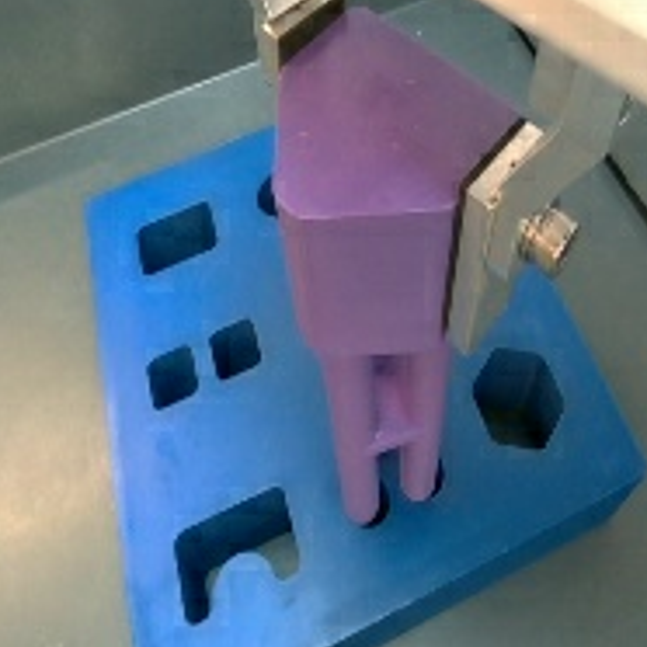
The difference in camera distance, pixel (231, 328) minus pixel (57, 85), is -13.1cm.
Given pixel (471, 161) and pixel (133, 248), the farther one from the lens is pixel (133, 248).
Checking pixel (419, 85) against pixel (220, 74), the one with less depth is pixel (419, 85).
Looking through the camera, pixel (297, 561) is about 27.5cm away.
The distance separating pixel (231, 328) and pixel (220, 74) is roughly 22.6cm.
